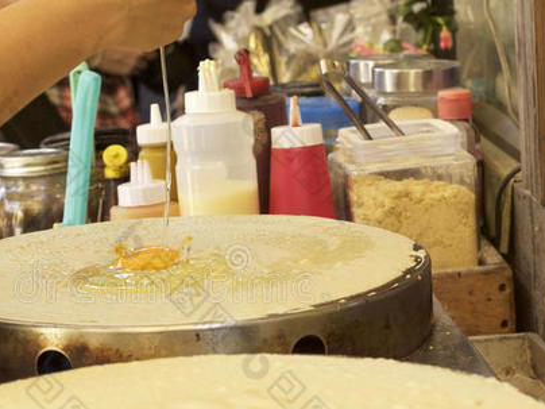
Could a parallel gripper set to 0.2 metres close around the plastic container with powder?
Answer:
yes
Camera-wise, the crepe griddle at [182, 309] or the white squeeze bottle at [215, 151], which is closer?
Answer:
the crepe griddle
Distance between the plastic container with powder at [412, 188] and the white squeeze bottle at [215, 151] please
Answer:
around 0.2 metres
